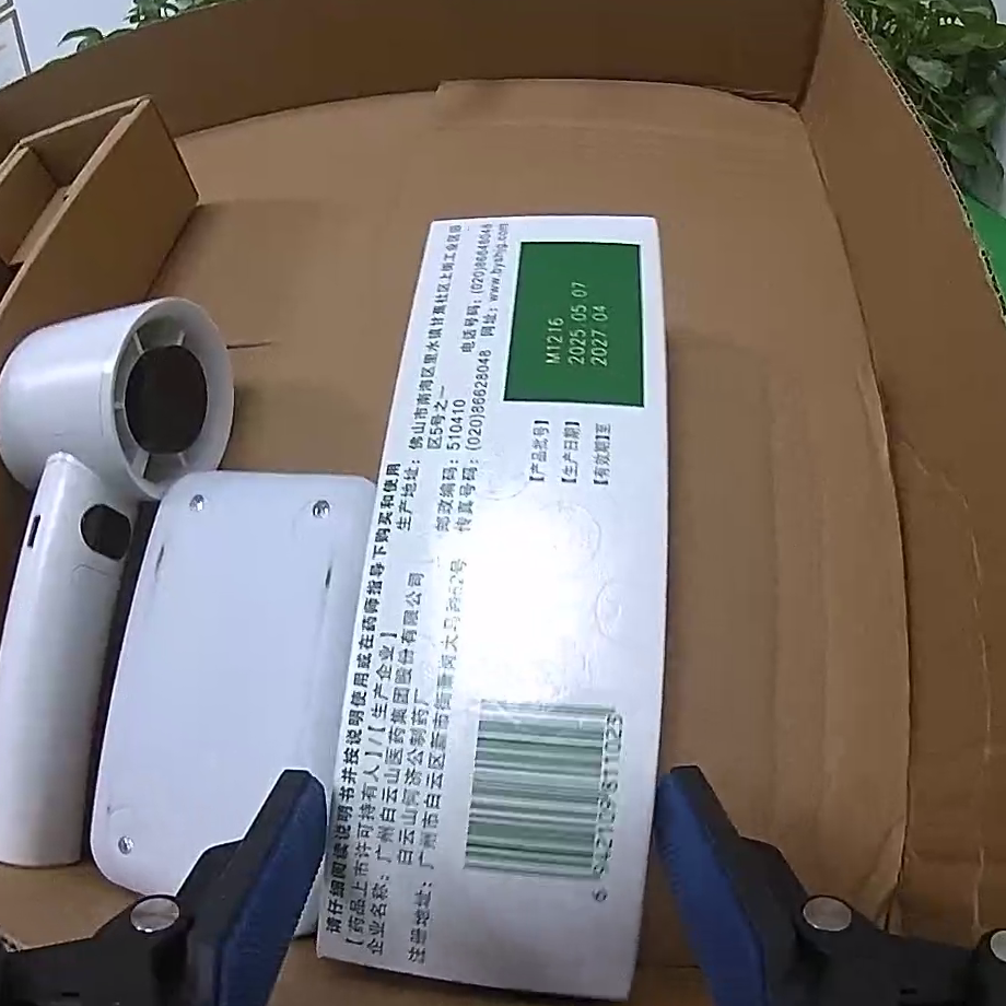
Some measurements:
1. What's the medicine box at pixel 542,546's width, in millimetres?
68 mm
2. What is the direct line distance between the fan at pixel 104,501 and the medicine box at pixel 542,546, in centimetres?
12.5 cm
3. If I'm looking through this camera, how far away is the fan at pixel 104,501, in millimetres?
170 mm
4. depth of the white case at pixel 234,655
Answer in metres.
0.157 m
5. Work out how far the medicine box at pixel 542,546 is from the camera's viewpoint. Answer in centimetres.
15.0 cm
